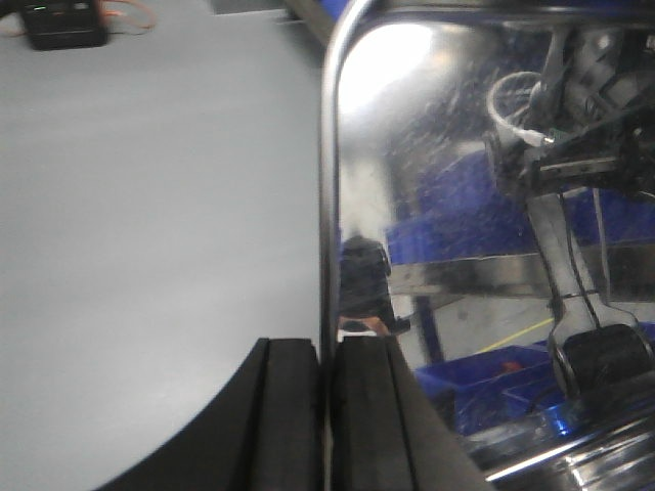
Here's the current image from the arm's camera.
Of the surface at <72, 460> and the surface at <394, 250>, the shallower in depth is the surface at <394, 250>.
The distance from the camera to the silver tray at <461, 205> is 16 centimeters.
From the viewpoint of this photo, the surface at <347, 311> is 15 centimeters away.
The camera sees the surface at <133, 163> at a depth of 174 centimeters.
As for the surface at <365, 179> and the surface at <63, 431>, the farther away is the surface at <63, 431>.
